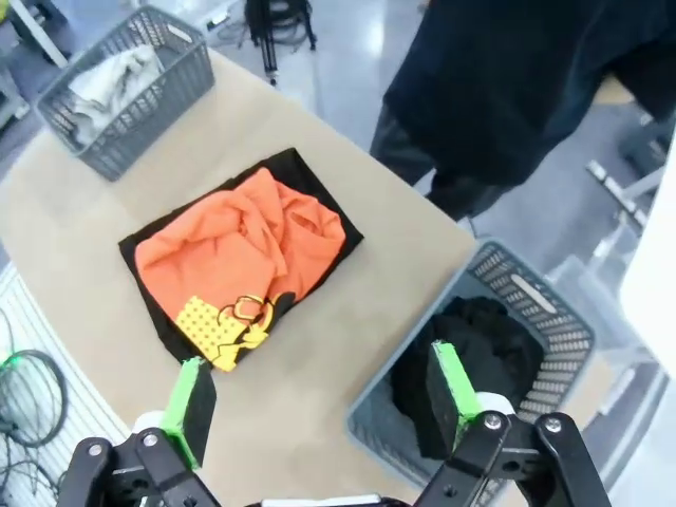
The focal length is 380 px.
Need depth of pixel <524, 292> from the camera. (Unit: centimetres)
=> The depth is 49.9 centimetres.
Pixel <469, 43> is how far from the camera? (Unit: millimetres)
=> It's about 465 millimetres away.
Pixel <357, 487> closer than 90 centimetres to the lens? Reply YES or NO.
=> YES
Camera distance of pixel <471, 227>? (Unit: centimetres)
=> Depth: 154.5 centimetres.
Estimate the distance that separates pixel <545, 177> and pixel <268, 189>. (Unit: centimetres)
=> Around 156.0 centimetres.
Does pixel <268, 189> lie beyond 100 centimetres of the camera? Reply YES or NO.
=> NO
